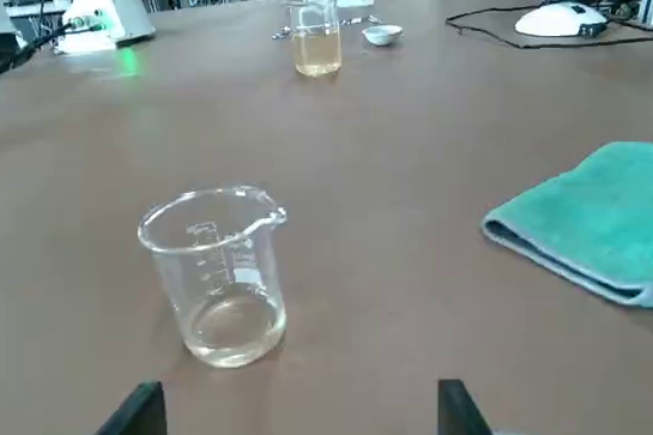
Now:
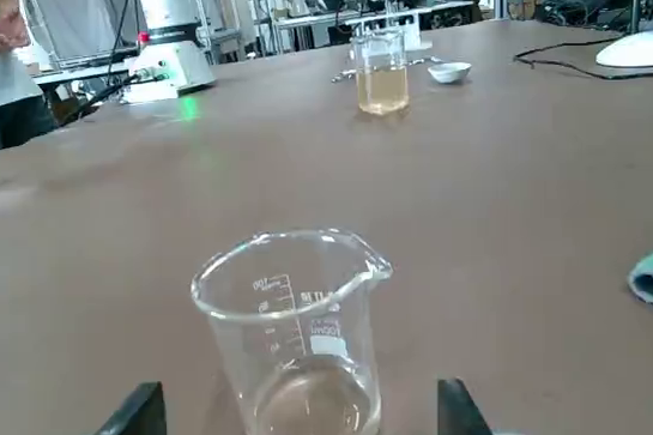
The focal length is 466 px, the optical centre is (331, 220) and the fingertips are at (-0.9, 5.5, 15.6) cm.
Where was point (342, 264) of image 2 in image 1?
[251, 212]
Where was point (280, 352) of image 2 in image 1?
[210, 280]
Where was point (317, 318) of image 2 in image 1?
[236, 253]
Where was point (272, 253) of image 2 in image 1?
[200, 206]
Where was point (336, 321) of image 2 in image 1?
[252, 256]
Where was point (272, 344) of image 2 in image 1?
[204, 274]
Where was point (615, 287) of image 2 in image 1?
[473, 230]
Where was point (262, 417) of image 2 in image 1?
[196, 326]
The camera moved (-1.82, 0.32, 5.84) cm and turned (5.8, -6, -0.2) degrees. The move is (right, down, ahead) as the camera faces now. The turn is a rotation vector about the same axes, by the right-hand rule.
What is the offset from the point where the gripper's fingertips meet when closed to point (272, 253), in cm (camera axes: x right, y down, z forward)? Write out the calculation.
Same point in image 1: (200, 206)
Lens distortion: small
With the camera's turn undone = (200, 206) rotated by (-5.8, 6, 0.2) degrees = (251, 253)
Disparity in x = 251 − 272 = -21 px
Pixels from centre = 251 − 331 = -80 px
Depth = (focal length × move right − pixels from centre × move ahead) ÷ disparity = (466 × (-1.82) − (-80) × 5.84) ÷ (-21) = (-848.12 − (-467.2)) ÷ (-21) = -380.92 ÷ (-21) = 18.1 cm
Right of the camera = (x − centre x) × depth ÷ focal length = (272 − 331) × 18.1 ÷ 466 = -2.3 cm
Down from the camera = (y − centre y) × depth ÷ focal length = (253 − 220) × 18.1 ÷ 466 = 1.3 cm
Offset = (right, down, depth) − fingertips = (-2.3, 1.3, 18.1) − (-0.9, 5.5, 15.6) = (-1.4, -4.2, 2.5) cm
Would the fingertips close on that exact spot? no
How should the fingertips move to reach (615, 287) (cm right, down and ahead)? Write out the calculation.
Same point in image 1: (473, 230)
Lens distortion: small
With the camera's turn undone = (473, 230) rotated by (-5.8, 6, 0.2) degrees = (530, 279)
Disparity in x = 530 − 615 = -85 px
Pixels from centre = 530 − 331 = 199 px
Depth = (focal length × move right − pixels from centre × move ahead) ÷ disparity = (466 × (-1.82) − 199 × 5.84) ÷ (-85) = (-848.12 − 1162.16) ÷ (-85) = -2010.28 ÷ (-85) = 23.7 cm
Right of the camera ≈ 14.7 cm
Down from the camera ≈ 3.4 cm
Offset = (right, down, depth) − fingertips = (14.7, 3.4, 23.7) − (-0.9, 5.5, 15.6) = (15.6, -2.1, 8.1) cm
Would the fingertips close on that exact spot? no
